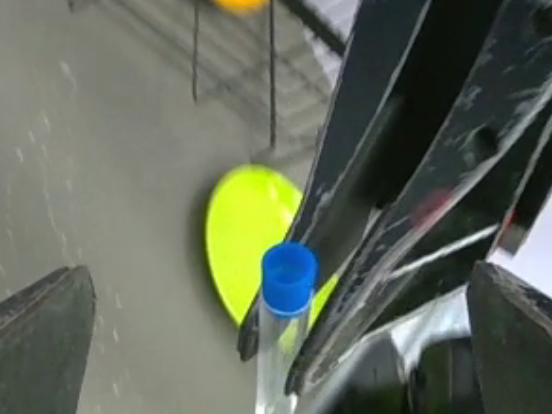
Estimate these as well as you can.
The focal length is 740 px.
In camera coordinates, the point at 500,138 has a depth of 0.187 metres.
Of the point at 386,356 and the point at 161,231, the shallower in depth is the point at 161,231.
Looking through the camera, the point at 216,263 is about 0.541 metres away.
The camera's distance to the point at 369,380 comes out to 0.633 metres.
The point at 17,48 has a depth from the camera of 0.483 metres.
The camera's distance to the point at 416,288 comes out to 0.223 metres.
